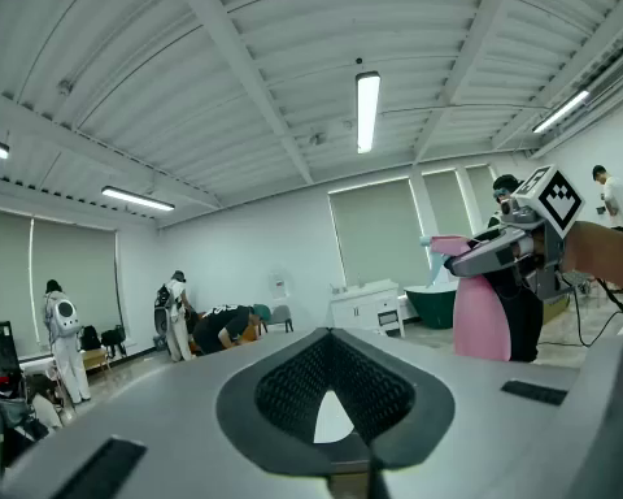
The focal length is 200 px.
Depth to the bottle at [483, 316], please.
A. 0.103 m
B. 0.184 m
B
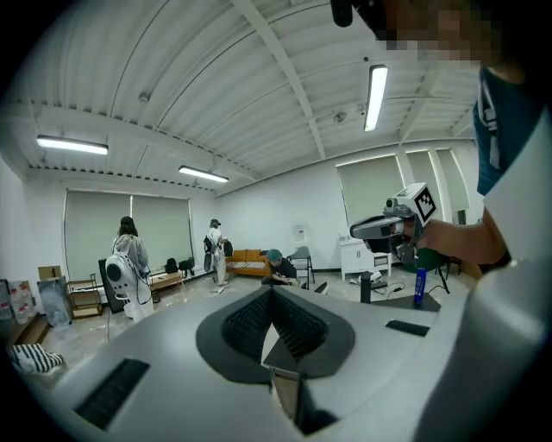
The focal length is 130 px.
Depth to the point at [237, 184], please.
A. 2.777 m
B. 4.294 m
B
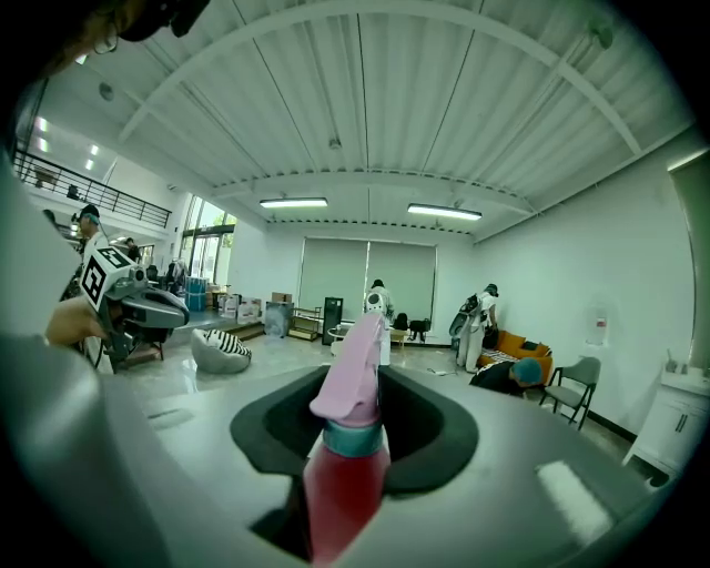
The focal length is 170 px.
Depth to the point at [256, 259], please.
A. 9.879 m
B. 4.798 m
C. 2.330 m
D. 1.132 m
B
